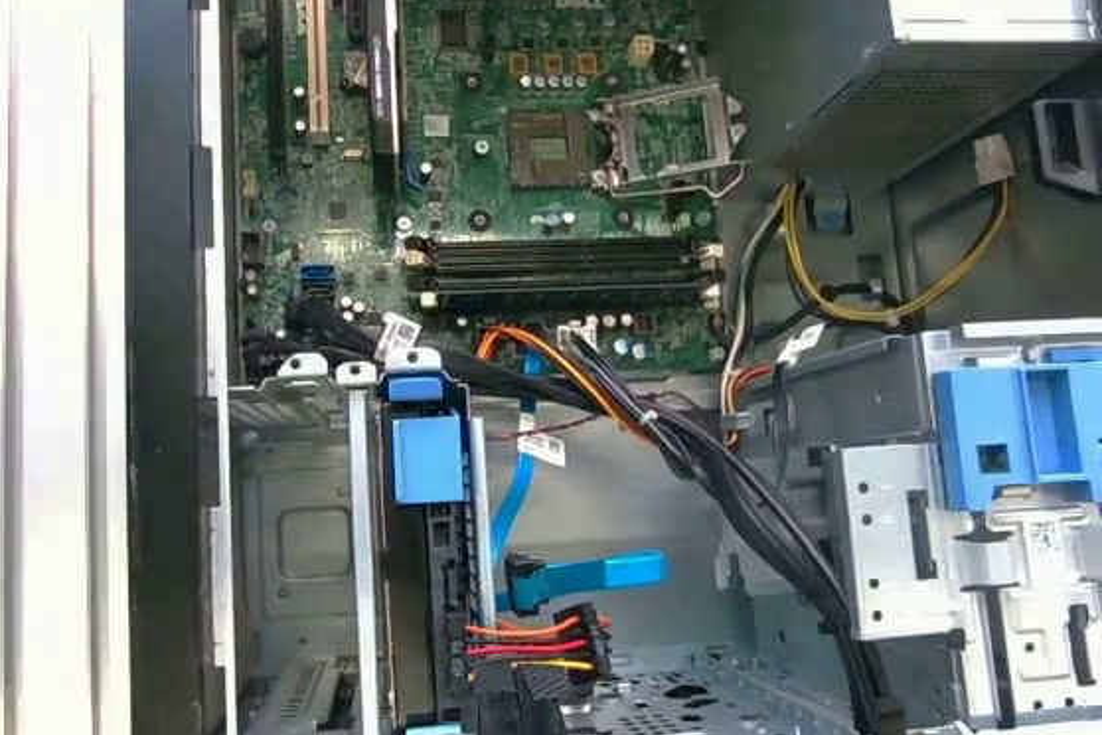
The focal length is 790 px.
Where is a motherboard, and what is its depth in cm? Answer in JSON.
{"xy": [484, 133], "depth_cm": 40.5}
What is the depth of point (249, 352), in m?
0.352
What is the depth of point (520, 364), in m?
0.383
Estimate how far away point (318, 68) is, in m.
0.391
